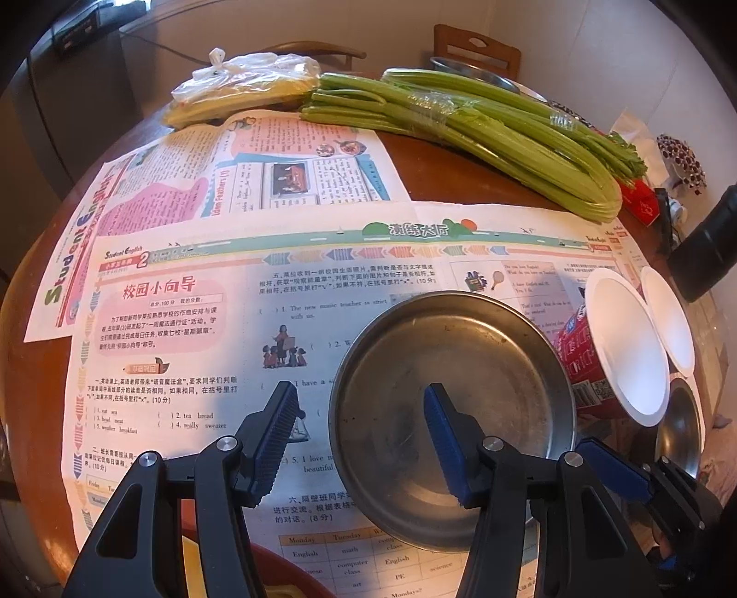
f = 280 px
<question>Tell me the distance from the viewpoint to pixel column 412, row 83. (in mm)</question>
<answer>The camera sees pixel column 412, row 83 at a depth of 322 millimeters.</answer>
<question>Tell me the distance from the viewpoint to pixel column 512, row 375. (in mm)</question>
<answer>The camera sees pixel column 512, row 375 at a depth of 150 millimeters.</answer>
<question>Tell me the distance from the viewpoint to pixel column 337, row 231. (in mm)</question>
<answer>The camera sees pixel column 337, row 231 at a depth of 190 millimeters.</answer>
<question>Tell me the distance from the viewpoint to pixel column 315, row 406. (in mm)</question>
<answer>The camera sees pixel column 315, row 406 at a depth of 138 millimeters.</answer>
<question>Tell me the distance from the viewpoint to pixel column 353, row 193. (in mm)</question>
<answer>The camera sees pixel column 353, row 193 at a depth of 212 millimeters.</answer>
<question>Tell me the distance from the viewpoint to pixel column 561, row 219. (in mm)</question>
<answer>The camera sees pixel column 561, row 219 at a depth of 241 millimeters.</answer>
